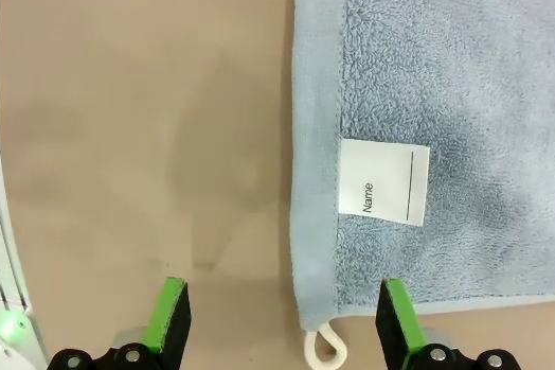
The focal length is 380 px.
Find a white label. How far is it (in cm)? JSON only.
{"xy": [383, 181], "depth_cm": 14.5}
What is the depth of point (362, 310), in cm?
16.6
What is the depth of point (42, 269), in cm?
16.0
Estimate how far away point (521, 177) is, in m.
0.148
